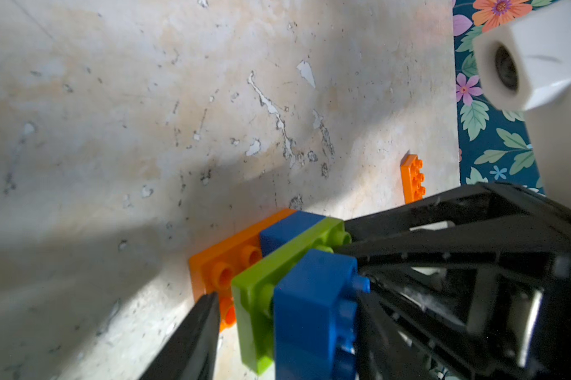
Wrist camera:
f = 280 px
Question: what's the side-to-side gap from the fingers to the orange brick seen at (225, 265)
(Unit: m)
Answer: left: 0.026 meters

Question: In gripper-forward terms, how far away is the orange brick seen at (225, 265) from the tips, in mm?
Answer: 20 millimeters

